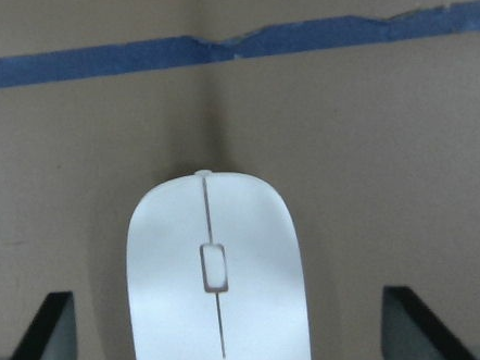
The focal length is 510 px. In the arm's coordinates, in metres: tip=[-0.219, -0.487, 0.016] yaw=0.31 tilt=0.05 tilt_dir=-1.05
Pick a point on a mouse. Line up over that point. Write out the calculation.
Mouse: pixel (218, 281)
Going straight down, the gripper lands at: (224, 298)
Error right in the image ≈ -0.002 m
Error up in the image ≈ 0.006 m
Image right, in the arm's axes = (cos(yaw), sin(yaw)) = (cos(0.31), sin(0.31)) = (0.952, 0.305)
Image up, in the arm's axes = (-sin(yaw), cos(yaw)) = (-0.305, 0.952)
Move = error right * image right + error up * image up = -0.002 * (0.952, 0.305) + 0.006 * (-0.305, 0.952) = (-0.004, 0.005) m
Goal = tip + move = (-0.219, -0.487) + (-0.004, 0.005) = (-0.223, -0.482) m
Length of the move = sqrt((-0.004)^2 + 0.005^2) = 0.006 m
Lined up before moving (within 0.02 m)? 0.006 < 0.02, so yes
